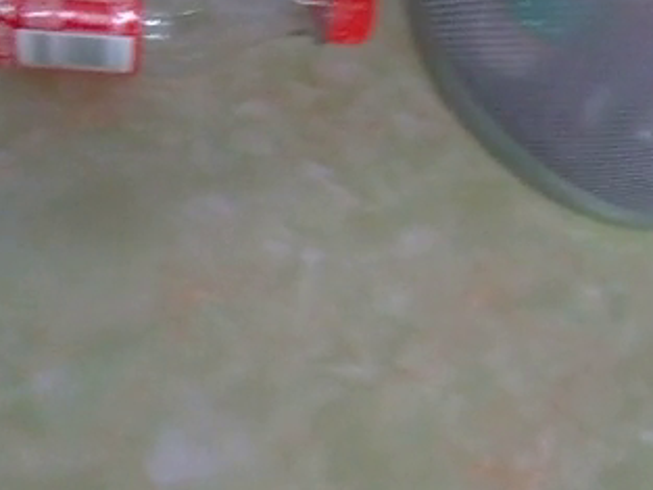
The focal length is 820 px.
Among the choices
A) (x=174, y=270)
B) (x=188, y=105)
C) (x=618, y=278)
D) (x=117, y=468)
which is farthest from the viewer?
(x=618, y=278)

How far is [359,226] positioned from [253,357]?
0.217ft

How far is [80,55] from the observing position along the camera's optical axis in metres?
0.28

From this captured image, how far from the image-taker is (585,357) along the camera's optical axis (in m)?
0.32

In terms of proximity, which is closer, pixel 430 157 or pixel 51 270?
pixel 51 270

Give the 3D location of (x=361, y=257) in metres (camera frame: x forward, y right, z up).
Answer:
(0.314, 0.014, -0.005)

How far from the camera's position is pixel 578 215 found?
13.64 inches

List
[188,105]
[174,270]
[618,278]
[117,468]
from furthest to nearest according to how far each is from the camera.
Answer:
[618,278]
[188,105]
[174,270]
[117,468]

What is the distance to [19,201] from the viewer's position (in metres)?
0.29

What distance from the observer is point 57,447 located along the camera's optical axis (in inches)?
10.42

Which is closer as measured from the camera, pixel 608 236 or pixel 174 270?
pixel 174 270

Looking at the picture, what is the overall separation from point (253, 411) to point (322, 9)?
146 millimetres

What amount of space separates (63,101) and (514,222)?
178 mm

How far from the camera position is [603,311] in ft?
1.09

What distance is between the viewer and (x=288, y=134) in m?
0.33

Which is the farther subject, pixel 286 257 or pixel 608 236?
pixel 608 236

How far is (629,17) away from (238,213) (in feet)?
0.50

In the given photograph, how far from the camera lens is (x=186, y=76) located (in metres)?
0.32

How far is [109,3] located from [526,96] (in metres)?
0.15

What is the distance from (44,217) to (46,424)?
0.226 ft

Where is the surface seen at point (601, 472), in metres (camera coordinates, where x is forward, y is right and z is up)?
(0.305, 0.106, -0.088)

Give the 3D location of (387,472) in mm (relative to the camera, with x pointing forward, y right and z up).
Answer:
(285, 21, -80)

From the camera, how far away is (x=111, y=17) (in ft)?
0.88
